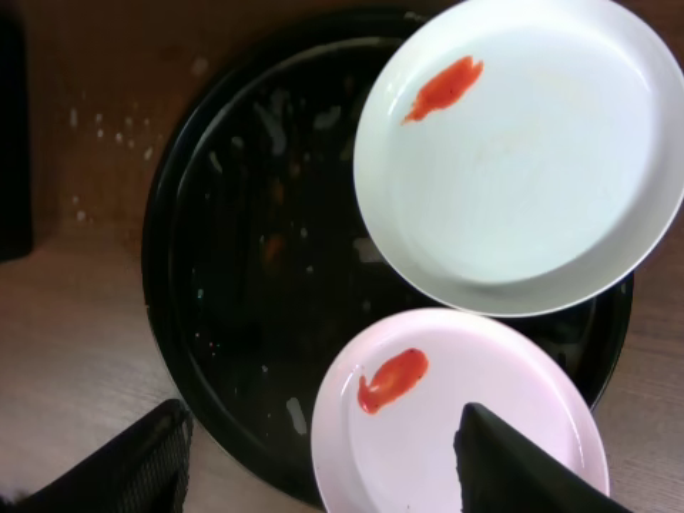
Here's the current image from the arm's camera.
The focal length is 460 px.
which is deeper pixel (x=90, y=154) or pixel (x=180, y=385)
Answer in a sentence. Given pixel (x=90, y=154) and pixel (x=180, y=385), the farther one from the lens is pixel (x=90, y=154).
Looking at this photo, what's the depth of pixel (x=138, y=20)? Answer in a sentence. Relative to the camera, pixel (x=138, y=20) sits at a depth of 16 inches.
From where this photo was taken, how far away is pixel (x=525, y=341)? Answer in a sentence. The range from the camera to pixel (x=525, y=341) is 11 inches.
